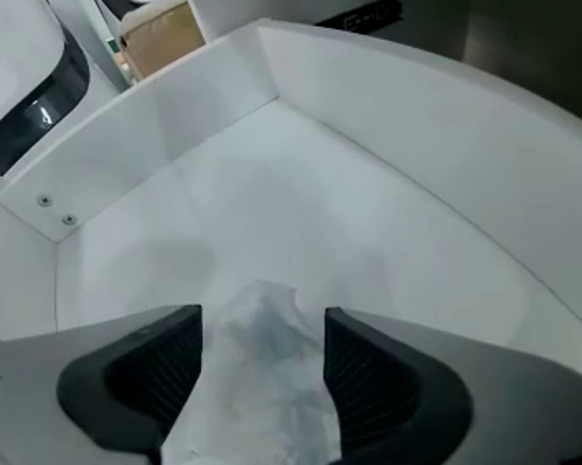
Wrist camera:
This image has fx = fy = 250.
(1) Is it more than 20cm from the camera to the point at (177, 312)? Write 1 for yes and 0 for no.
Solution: 0
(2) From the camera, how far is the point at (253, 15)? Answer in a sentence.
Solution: The depth is 18cm.
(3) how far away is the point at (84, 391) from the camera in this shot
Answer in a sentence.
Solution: Its depth is about 5cm.
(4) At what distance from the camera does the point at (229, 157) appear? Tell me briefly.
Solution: Depth: 21cm.
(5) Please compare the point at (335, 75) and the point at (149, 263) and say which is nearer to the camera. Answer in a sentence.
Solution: Pretty sure it's the point at (335, 75).
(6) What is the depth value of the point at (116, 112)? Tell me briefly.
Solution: Close to 16cm.
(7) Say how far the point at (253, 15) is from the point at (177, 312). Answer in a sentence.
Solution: I get 26cm.
